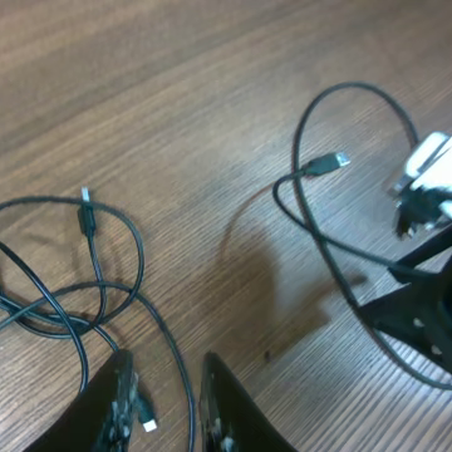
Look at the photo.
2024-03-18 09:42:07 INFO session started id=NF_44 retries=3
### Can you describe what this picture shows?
A close view of a wood-grain surface with dark cables lying on it, some of them looped and tangled, and dark gripper parts reaching in at the edges.

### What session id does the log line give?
The session id is NF_44.

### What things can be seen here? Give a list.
Dark cables, small connectors with metal or white ends, a wood-grain surface, black gripper parts, and a shiny silver and black object at the right edge.

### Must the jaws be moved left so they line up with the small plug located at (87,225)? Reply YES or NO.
YES

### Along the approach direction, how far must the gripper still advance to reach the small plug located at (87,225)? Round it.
~7 in

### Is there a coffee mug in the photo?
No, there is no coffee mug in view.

